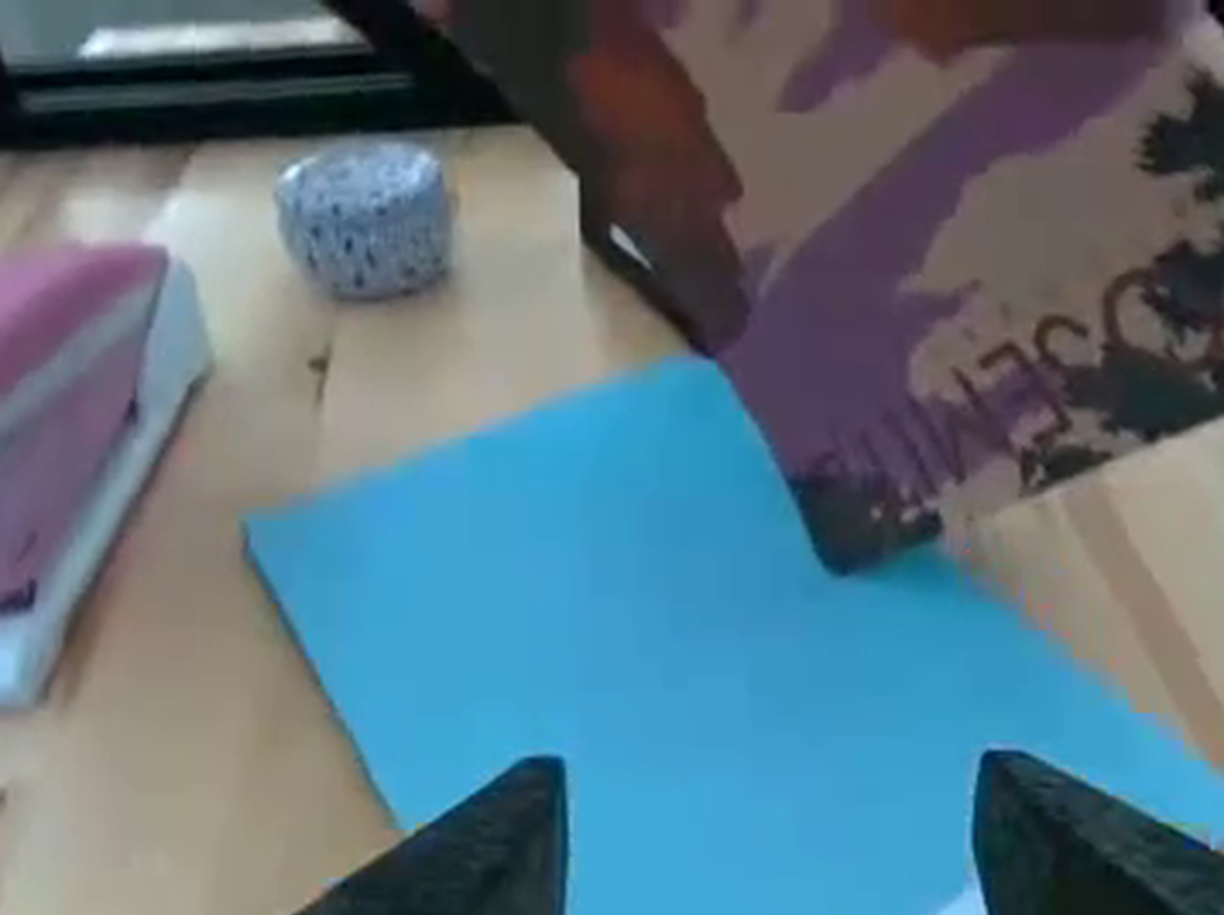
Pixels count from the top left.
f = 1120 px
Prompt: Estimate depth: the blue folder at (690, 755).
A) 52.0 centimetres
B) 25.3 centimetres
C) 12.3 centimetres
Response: B) 25.3 centimetres

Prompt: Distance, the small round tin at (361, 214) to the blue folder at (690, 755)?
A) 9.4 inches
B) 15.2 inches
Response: A) 9.4 inches

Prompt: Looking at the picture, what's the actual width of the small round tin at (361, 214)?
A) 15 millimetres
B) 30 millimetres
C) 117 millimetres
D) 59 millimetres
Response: D) 59 millimetres

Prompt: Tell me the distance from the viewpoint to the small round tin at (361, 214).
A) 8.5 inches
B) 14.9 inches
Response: B) 14.9 inches

